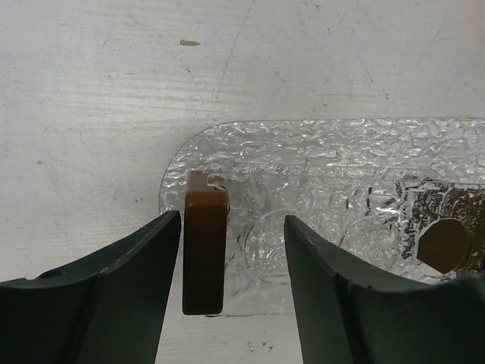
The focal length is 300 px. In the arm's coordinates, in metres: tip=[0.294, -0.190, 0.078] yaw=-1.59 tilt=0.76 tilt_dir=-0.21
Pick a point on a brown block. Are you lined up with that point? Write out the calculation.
Brown block: pixel (204, 258)
Where the gripper would land, going straight down: (219, 196)
Offset right in the picture ~ -0.014 m
Offset up in the picture ~ -0.010 m
Picture right, in the arm's axes = (cos(yaw), sin(yaw)) = (cos(-1.59), sin(-1.59)) = (-0.019, -1.000)
Picture up, in the arm's axes = (-sin(yaw), cos(yaw)) = (1.000, -0.019)
Move = offset right * picture right + offset up * picture up = -0.014 * (-0.019, -1.000) + (-0.010) * (1.000, -0.019) = (-0.010, 0.014) m
Target = tip + move = (0.294, -0.190) + (-0.010, 0.014) = (0.284, -0.176) m
Length of the move = sqrt((-0.010)**2 + 0.014**2) = 0.017 m
Lined up (within 0.02 m)? 0.017 < 0.02, so yes
